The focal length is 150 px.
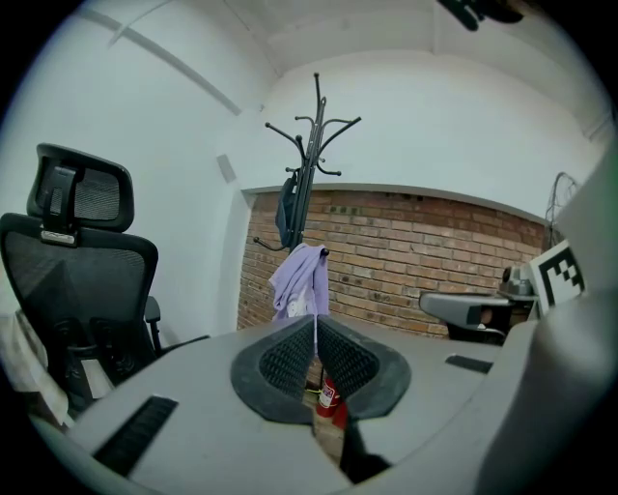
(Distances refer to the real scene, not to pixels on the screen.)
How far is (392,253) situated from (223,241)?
1141 millimetres

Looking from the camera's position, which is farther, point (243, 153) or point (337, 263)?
point (243, 153)

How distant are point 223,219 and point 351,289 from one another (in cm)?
104.1

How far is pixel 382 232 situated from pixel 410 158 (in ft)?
1.399

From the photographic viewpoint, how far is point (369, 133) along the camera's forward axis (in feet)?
2.262

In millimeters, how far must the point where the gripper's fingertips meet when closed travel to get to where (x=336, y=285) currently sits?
759

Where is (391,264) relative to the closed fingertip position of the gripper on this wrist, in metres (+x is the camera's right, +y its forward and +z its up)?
(0.425, 0.610, -0.044)

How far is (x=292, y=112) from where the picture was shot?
37.35 inches

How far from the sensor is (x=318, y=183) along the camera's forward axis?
0.794 m

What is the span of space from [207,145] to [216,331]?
4.892 ft

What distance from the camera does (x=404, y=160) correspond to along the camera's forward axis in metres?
0.609

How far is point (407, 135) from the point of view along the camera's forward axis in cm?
60.1

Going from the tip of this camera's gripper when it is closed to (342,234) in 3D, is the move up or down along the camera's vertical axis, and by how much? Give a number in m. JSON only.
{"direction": "up", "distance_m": 0.123}

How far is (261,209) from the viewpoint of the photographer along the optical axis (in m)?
1.146

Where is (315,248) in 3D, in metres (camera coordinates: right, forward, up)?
(0.013, 0.404, -0.008)

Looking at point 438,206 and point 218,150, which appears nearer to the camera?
point 438,206

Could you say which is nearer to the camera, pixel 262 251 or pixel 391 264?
pixel 391 264

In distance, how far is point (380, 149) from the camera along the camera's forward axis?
659mm

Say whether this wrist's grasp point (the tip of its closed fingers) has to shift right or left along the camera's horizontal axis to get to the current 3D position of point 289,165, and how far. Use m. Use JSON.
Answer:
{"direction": "left", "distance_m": 0.151}

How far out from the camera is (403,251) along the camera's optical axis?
27.61 inches

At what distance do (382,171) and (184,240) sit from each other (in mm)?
1309

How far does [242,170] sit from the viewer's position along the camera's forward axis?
1.045m

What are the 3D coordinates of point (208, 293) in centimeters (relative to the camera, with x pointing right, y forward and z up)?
(-83.0, 100.7, -38.2)

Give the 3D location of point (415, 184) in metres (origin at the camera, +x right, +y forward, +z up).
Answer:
(0.506, 0.583, 0.300)

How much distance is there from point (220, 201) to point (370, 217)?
3.627 ft
